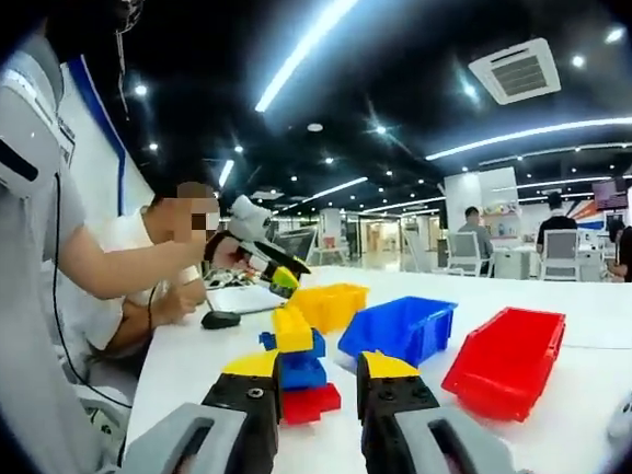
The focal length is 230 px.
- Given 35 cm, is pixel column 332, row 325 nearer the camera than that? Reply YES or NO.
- NO.
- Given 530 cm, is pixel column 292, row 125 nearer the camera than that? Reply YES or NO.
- YES.
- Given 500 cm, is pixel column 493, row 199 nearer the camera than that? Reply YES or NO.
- YES.
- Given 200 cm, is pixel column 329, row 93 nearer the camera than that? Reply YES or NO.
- NO.
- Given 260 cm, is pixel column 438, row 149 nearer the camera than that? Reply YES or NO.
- NO.
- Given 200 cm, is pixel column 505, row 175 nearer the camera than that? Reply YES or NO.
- NO.
